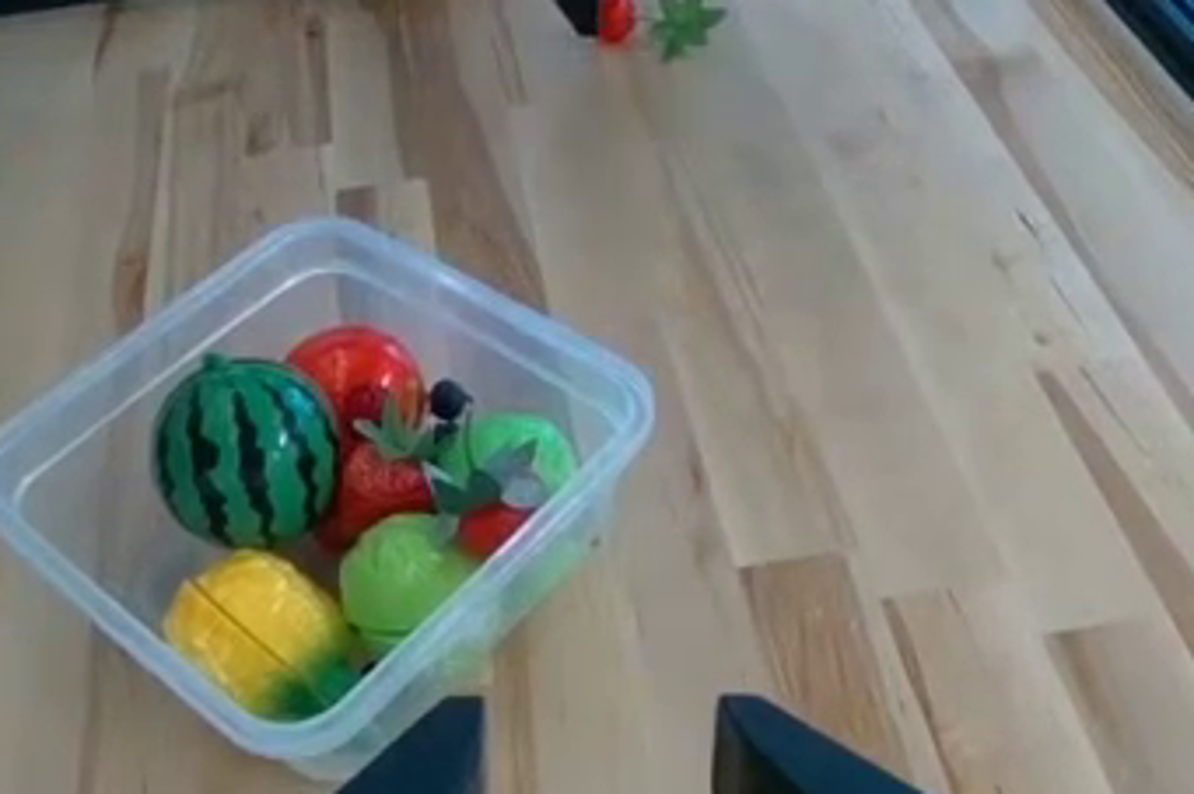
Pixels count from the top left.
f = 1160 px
Input: After mirroring the image left-to-right, is the tupperware on the right or left side?
A. left
B. right
Output: B
Input: Which thirds line would the striped watermelon have to cross the centre of the frame to reach: right or left?
A. left
B. right
Output: B
